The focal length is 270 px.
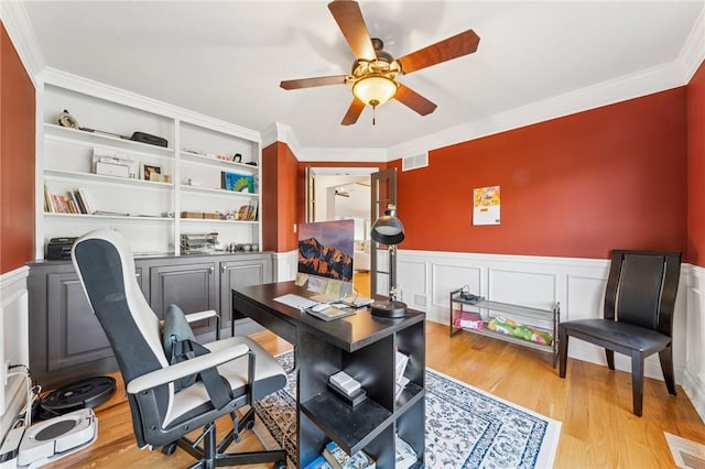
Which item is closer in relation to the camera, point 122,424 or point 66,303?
point 122,424

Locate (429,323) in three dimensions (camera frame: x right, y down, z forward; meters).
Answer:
(1.00, 1.16, 3.48)

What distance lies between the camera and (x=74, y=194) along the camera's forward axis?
2.36 m

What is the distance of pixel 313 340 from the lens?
1.23m

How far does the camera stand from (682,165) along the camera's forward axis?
205cm

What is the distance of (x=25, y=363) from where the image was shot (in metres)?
1.84

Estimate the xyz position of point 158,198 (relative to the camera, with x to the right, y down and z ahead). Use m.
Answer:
(-2.12, -0.39, 2.91)

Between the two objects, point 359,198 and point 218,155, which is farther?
point 359,198

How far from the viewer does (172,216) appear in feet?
9.41

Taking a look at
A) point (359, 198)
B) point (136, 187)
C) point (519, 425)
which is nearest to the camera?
point (519, 425)

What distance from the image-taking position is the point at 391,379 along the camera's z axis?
45.5 inches

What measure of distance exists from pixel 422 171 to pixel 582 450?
10.1 ft

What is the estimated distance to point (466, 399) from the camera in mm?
1890

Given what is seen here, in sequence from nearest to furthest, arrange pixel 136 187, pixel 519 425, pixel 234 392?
pixel 234 392
pixel 519 425
pixel 136 187

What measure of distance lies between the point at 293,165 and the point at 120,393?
2915 millimetres

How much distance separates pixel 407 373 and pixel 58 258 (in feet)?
9.15

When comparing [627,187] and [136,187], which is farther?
[136,187]

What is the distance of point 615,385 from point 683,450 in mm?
645

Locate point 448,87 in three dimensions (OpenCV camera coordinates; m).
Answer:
(0.86, -1.31, 2.37)

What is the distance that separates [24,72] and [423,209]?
384cm

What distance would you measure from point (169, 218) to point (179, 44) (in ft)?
5.35

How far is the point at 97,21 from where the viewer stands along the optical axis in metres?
1.67

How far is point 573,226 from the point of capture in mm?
2527
